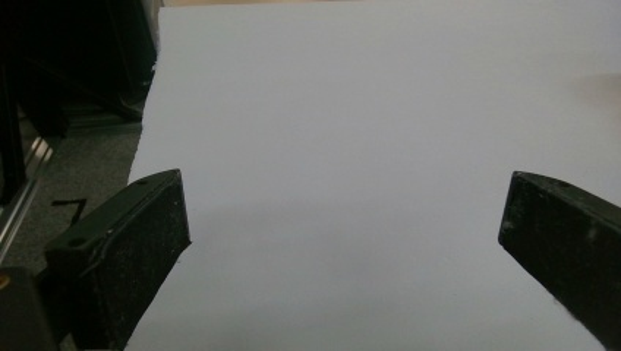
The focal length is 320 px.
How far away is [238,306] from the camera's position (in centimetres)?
15.3

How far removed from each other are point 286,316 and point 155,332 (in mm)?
60

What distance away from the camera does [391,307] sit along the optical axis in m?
0.156

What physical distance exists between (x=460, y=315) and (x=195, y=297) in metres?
0.130

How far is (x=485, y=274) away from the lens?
167mm

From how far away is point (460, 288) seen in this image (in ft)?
0.533

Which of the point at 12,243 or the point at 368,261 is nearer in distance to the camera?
the point at 368,261

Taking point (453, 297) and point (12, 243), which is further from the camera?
point (12, 243)

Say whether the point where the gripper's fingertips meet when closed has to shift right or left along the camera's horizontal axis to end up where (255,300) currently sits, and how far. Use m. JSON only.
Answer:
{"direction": "left", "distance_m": 0.037}

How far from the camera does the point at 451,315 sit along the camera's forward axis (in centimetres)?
15.4

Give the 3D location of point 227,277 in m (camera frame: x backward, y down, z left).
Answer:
(-0.162, 0.052, 0.042)

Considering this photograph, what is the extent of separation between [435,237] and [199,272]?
130 mm

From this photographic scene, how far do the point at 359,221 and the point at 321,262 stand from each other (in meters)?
0.034

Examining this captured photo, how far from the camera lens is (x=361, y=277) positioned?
0.541 ft

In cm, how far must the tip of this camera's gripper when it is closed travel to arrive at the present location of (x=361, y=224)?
8.0

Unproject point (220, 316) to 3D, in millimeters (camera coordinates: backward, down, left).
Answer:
(-150, 67, 43)

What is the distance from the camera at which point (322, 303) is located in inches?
6.15

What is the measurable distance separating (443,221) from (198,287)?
5.49 inches

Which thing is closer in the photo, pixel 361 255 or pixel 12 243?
pixel 361 255

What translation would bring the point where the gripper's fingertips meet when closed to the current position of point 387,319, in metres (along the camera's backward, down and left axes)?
(-0.041, 0.067, -0.027)

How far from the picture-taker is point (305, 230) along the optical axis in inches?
7.12

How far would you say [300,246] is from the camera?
0.175 metres

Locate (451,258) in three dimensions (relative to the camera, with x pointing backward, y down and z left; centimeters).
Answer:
(-17.3, 4.5, -7.7)

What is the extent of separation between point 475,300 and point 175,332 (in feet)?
0.479
